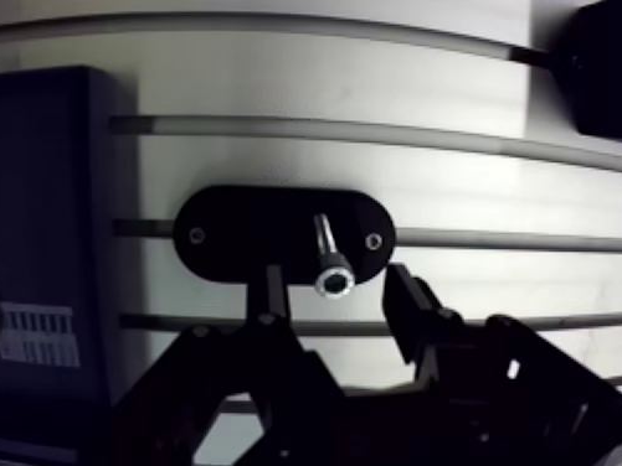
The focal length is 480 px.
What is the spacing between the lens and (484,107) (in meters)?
0.227

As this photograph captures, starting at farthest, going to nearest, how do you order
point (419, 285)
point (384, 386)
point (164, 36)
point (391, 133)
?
point (384, 386)
point (391, 133)
point (164, 36)
point (419, 285)

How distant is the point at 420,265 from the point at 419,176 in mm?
46

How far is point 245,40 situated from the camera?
20.6 centimetres

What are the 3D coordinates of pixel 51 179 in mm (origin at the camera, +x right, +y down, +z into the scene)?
(-124, -27, 204)

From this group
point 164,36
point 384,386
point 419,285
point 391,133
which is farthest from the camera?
point 384,386

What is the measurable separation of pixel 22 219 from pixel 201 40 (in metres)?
0.125

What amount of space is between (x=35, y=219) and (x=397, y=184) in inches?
7.10

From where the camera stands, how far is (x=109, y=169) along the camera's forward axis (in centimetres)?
20.4

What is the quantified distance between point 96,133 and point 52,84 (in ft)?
0.134

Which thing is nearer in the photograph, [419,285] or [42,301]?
[419,285]

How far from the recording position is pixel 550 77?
0.227 m

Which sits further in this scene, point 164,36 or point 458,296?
point 458,296

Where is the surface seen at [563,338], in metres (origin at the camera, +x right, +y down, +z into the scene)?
(0.162, 0.066, 0.267)

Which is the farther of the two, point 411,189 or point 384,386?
point 384,386

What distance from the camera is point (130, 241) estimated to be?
0.726 ft

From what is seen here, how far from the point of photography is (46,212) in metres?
0.207

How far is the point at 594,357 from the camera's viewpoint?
0.275 meters

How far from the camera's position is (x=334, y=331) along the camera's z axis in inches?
9.85

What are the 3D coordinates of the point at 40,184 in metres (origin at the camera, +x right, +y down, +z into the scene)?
(-0.130, -0.024, 0.203)

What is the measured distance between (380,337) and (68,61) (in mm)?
213

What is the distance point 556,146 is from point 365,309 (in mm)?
143

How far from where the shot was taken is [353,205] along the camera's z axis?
0.222 meters
